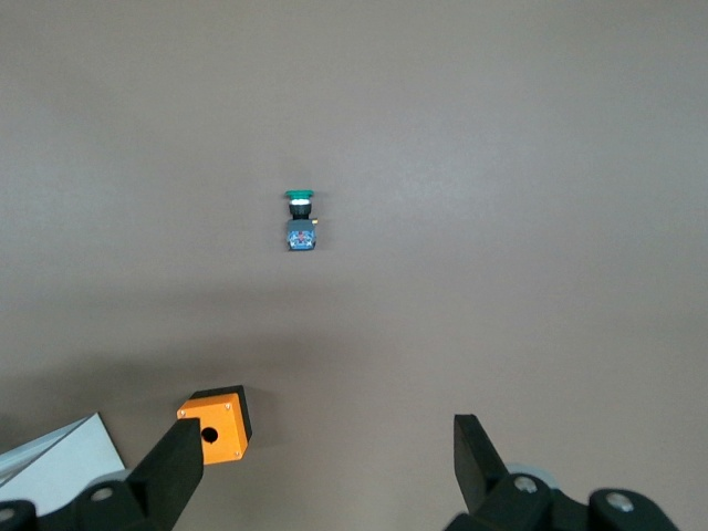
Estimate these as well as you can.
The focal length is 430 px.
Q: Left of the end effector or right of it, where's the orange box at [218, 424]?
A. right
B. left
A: B
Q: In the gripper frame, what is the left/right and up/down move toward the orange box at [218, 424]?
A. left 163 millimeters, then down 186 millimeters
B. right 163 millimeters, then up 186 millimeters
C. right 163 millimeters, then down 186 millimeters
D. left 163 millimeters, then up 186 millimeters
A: A
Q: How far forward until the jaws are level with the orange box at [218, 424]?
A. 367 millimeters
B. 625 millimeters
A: A
